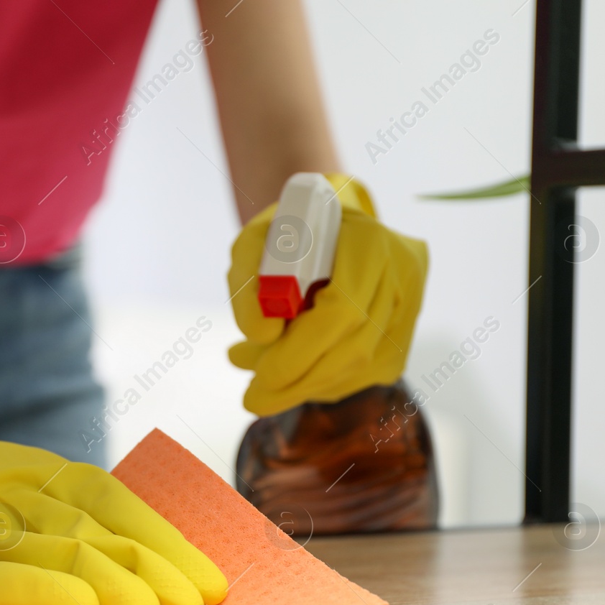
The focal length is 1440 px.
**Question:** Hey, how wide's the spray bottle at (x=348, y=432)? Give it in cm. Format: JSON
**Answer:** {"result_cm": 8.8}

